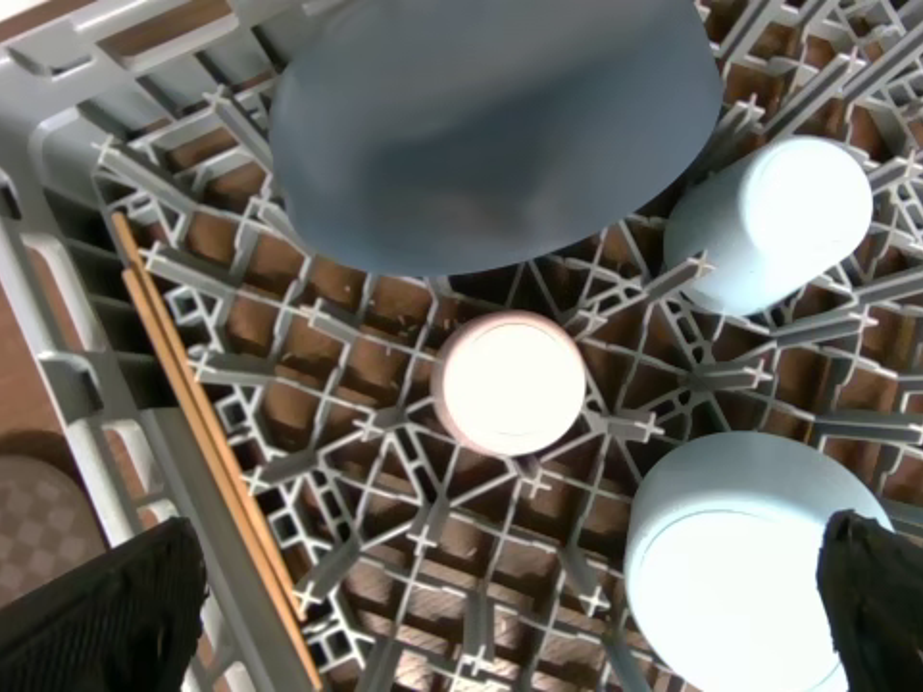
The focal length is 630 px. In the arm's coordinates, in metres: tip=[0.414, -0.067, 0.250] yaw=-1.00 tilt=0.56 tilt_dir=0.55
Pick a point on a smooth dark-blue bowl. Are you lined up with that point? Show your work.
Smooth dark-blue bowl: pixel (495, 125)
Spot straight below the gripper: (493, 468)
Error right in the picture ~ 0.000 m
Error up in the picture ~ 0.124 m
Picture right, in the arm's axes = (cos(yaw), sin(yaw)) = (cos(-1.00), sin(-1.00)) = (0.540, -0.841)
Picture up, in the arm's axes = (-sin(yaw), cos(yaw)) = (0.841, 0.540)
Move = error right * picture right + error up * picture up = 0.000 * (0.540, -0.841) + 0.124 * (0.841, 0.540) = (0.104, 0.067) m
Target = tip + move = (0.414, -0.067) + (0.104, 0.067) = (0.518, 0.000) m
Distance to move = sqrt(0.104**2 + 0.067**2) = 0.124 m
Lined up (within 0.02 m)? 0.124 >= 0.02, so no
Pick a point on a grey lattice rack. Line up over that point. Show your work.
Grey lattice rack: pixel (60, 289)
Spot straight below the gripper: (493, 468)
Error right in the picture ~ -0.202 m
Error up in the picture ~ 0.085 m
Picture right, in the arm's axes = (cos(yaw), sin(yaw)) = (cos(-1.00), sin(-1.00)) = (0.540, -0.841)
Picture up, in the arm's axes = (-sin(yaw), cos(yaw)) = (0.841, 0.540)
Move = error right * picture right + error up * picture up = -0.202 * (0.540, -0.841) + 0.085 * (0.841, 0.540) = (-0.038, 0.216) m
Target = tip + move = (0.414, -0.067) + (-0.038, 0.216) = (0.376, 0.149) m
Distance to move = sqrt((-0.038)**2 + 0.216**2) = 0.219 m
Lined up already (within 0.02 m)? 0.219 >= 0.02, so no
